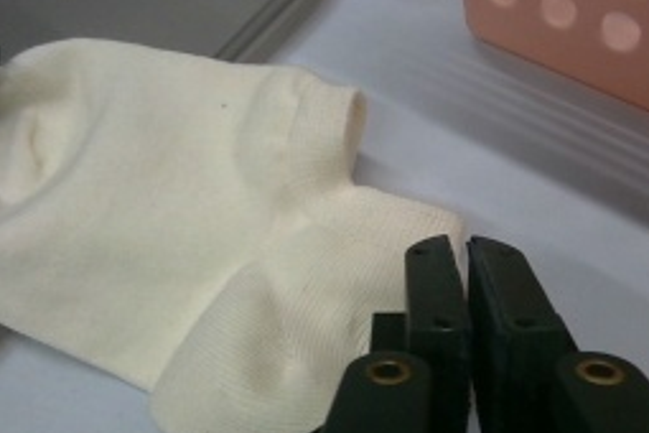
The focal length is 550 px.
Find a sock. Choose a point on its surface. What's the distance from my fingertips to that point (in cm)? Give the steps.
Where the fingertips would meet: pixel (454, 289), depth ≈ 11.2 cm
Sock: pixel (131, 225), depth ≈ 12.5 cm
Ahead = object depth - fingertip depth = 12.5 - 11.2 = 1.3 cm
Right of the fingertips ≈ -7.2 cm
Down from the fingertips ≈ -1.4 cm
Distance = √(ahead² + right² + down²) = √(1.3² + (-7.2)² + (-1.4)²) = 7.4 cm
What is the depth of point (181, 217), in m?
0.125
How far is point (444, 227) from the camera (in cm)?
10.9
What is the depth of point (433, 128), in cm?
14.3
